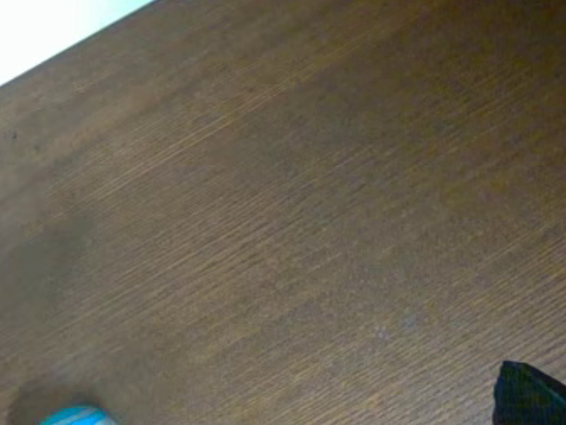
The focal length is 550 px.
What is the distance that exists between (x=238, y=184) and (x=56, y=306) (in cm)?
15.3

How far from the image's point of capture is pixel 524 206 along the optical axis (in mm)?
377

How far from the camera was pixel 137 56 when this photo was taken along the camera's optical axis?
440mm

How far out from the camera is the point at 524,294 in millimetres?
356

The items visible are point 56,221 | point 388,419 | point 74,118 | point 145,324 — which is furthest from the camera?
point 74,118

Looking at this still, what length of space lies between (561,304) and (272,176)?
0.194 meters

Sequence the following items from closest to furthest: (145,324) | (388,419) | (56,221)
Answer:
(388,419) → (145,324) → (56,221)

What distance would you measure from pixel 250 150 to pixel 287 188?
0.041m

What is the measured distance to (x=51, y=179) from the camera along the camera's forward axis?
399 millimetres

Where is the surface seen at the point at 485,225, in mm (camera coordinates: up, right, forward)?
(-8, 128, 374)

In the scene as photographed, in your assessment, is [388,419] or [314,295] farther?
[314,295]

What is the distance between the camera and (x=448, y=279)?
1.183 ft

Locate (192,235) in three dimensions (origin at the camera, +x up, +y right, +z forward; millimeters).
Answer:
(-16, -63, 378)

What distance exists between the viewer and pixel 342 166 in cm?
39.4

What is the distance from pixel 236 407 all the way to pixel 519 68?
0.309 m

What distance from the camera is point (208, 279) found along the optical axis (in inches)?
14.40

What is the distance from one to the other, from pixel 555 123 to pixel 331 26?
0.176 meters

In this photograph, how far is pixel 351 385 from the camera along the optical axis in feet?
1.109

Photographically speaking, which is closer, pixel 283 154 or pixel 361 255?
pixel 361 255

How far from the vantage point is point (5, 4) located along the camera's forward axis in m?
0.382

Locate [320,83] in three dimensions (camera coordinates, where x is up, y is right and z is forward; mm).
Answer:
(98, 27, 421)

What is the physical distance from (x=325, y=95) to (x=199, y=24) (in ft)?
0.418

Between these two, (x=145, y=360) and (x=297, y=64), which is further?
(x=297, y=64)
